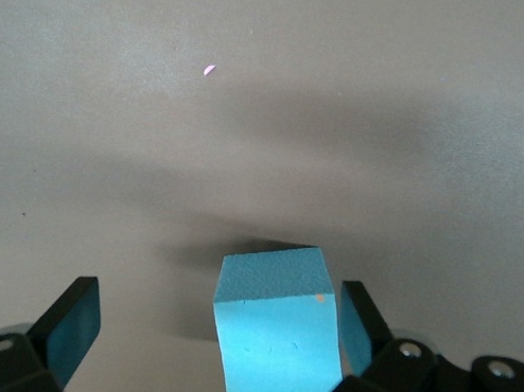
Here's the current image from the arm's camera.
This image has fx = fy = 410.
Prompt: I need to know whether the light blue block seen at [275, 296] is less than 9 cm from the hand's fingertips. Answer yes or no.
Response: Yes

